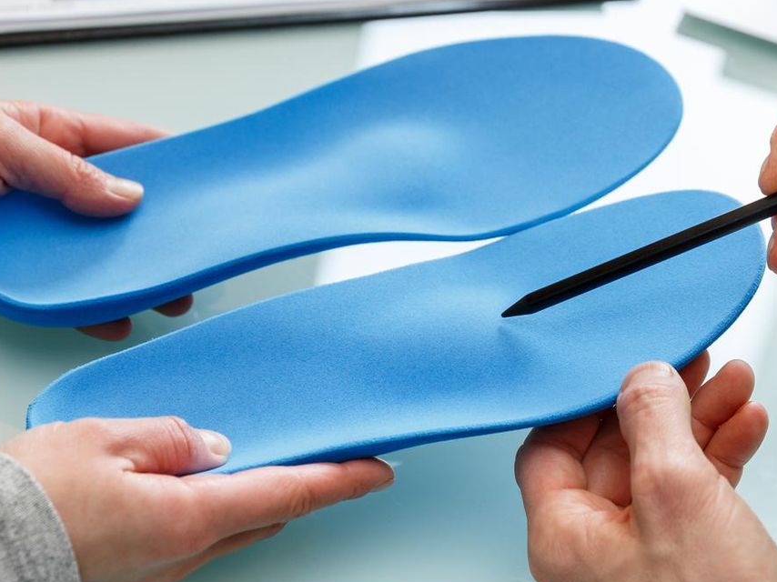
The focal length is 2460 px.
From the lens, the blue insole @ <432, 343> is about 78 cm away.
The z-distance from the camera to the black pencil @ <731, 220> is 78 cm.
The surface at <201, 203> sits 82 cm from the camera.
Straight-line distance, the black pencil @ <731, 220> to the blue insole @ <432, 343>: 10 cm.
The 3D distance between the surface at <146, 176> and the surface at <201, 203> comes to 2 cm.
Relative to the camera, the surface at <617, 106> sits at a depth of 86 cm.
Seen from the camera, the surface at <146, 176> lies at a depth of 83 cm.
